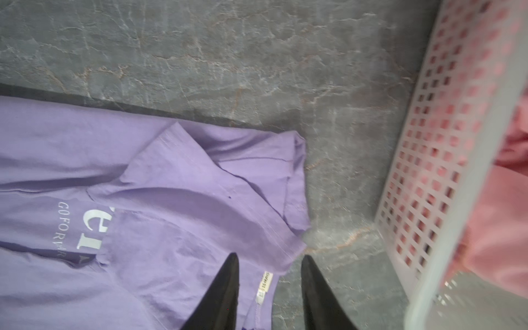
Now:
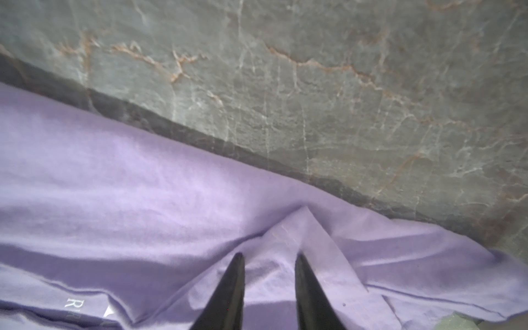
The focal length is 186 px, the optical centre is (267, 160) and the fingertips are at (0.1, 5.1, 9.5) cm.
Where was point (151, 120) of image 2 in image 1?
[114, 97]
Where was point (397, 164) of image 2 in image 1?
[233, 95]
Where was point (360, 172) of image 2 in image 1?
[217, 103]
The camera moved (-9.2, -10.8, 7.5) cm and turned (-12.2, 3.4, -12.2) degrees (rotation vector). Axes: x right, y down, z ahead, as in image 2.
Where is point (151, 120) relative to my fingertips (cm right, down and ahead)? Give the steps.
In image 1: (114, 97)
Lens distortion: small
Without the rotation = (114, 97) rotated by (12.2, -3.4, 12.2) degrees = (98, 4)
Parallax in y = 4 - 120 = -116 px
Pixels from centre = 4 - 160 = -156 px
Depth = (focal length · move down - pixels from centre · move ahead) / parallax = (186 · (-10.8) - (-156) · 7.5) / (-116) = (-2008.8 - (-1170)) / (-116) = -838.8 / (-116) = 7.2 cm
Right of the camera = (x - centre x) · depth / focal length = (151 - 267) · 7.2 / 186 = -4.5 cm
Down from the camera = (y - centre y) · depth / focal length = (120 - 160) · 7.2 / 186 = -1.5 cm
Offset = (right, down, depth) - fingertips = (-4.5, -1.5, 7.2) - (0.1, 5.1, 9.5) = (-4.6, -6.6, -2.3) cm
Would the fingertips close on that exact spot? no
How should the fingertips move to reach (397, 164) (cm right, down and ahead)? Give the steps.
In image 1: (233, 95)
Lens distortion: small
Without the rotation = (233, 95) rotated by (12.2, -3.4, 12.2) degrees = (238, 37)
Parallax in x = 238 - 397 = -159 px
Pixels from centre = 238 - 267 = -29 px
Depth = (focal length · move right - pixels from centre · move ahead) / parallax = (186 · (-9.2) - (-29) · 7.5) / (-159) = (-1711.2 - (-217.5)) / (-159) = -1493.7 / (-159) = 9.4 cm
Right of the camera = (x - centre x) · depth / focal length = (397 - 267) · 9.4 / 186 = 6.6 cm
Down from the camera = (y - centre y) · depth / focal length = (164 - 160) · 9.4 / 186 = 0.2 cm
Offset = (right, down, depth) - fingertips = (6.6, 0.2, 9.4) - (0.1, 5.1, 9.5) = (6.5, -4.9, -0.1) cm
Would the fingertips close on that exact spot? no
